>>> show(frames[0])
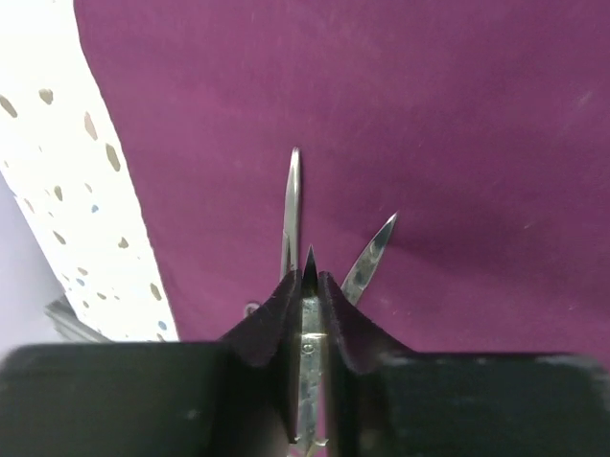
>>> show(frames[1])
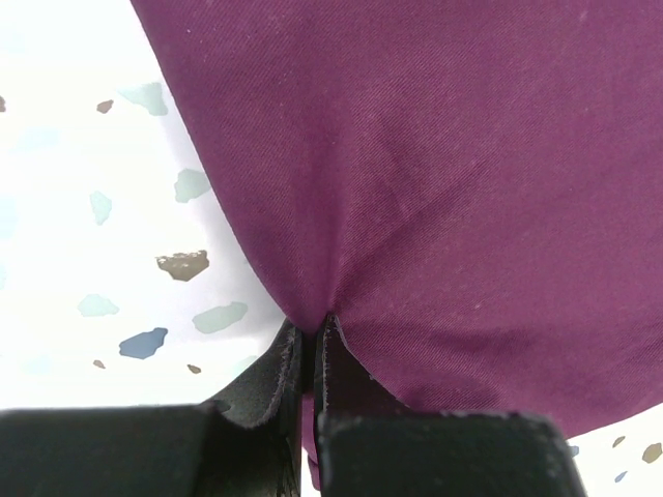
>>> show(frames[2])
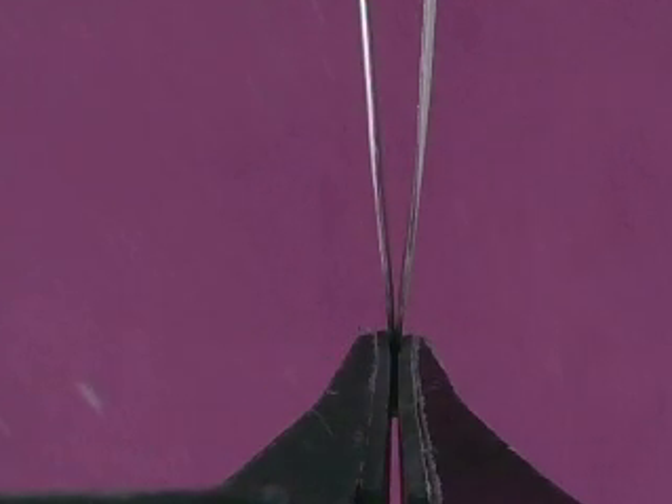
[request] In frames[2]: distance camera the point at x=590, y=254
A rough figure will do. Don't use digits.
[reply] two hundred seventy-five millimetres
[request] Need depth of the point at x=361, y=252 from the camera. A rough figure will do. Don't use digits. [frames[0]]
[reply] one hundred seventy-two millimetres
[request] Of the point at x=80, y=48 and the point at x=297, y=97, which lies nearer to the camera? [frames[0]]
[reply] the point at x=297, y=97
